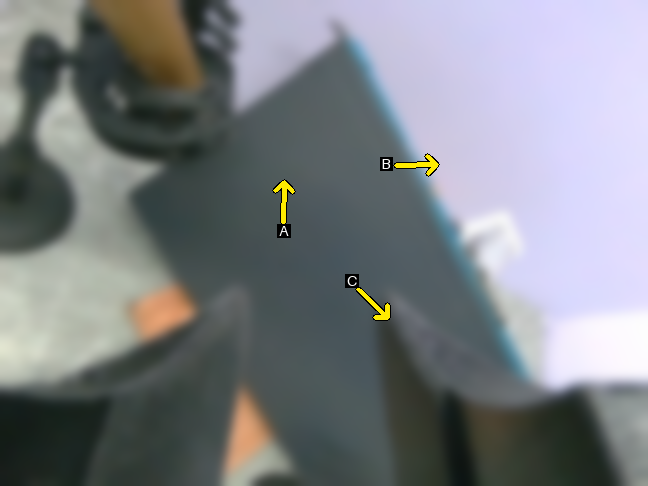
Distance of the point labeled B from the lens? 25.8 inches
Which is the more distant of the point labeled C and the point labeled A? the point labeled A
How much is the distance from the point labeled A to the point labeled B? 12.7 inches
